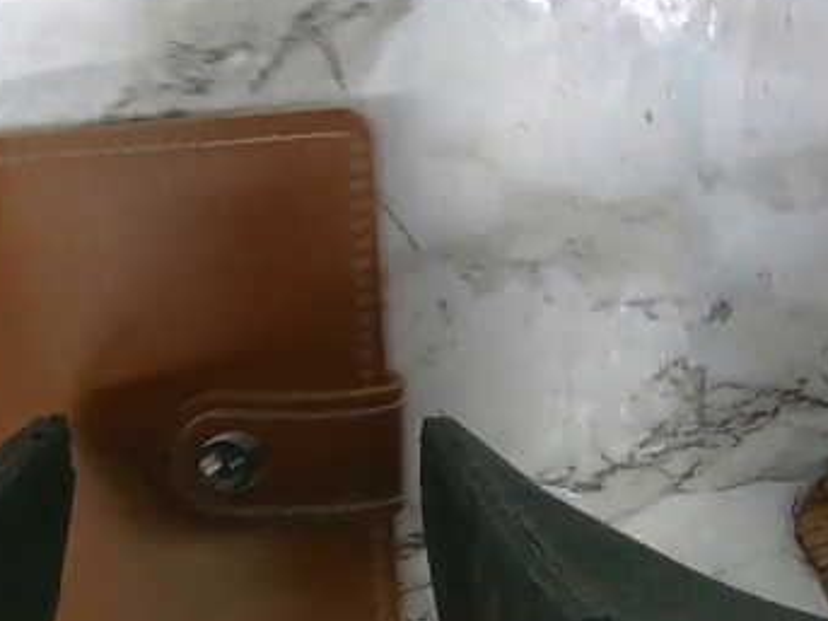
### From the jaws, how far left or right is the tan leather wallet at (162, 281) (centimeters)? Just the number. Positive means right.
-1.2

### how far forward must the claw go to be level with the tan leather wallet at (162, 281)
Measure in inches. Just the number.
0.7

